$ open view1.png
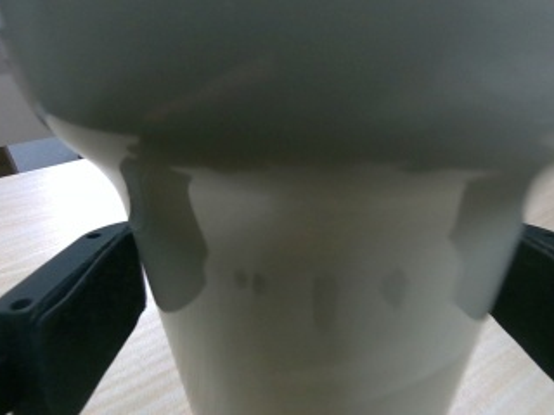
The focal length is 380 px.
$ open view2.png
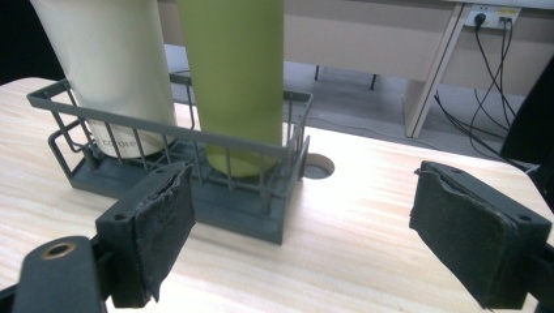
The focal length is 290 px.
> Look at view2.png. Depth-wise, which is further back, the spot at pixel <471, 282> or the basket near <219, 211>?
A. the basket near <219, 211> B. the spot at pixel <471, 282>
A.
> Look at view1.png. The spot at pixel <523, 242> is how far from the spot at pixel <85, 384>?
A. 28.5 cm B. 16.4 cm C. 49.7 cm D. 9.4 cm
D.
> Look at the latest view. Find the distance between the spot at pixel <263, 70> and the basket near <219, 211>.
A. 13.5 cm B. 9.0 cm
A.
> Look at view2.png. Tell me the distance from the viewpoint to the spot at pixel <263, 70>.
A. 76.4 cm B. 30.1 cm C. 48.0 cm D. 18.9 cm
D.
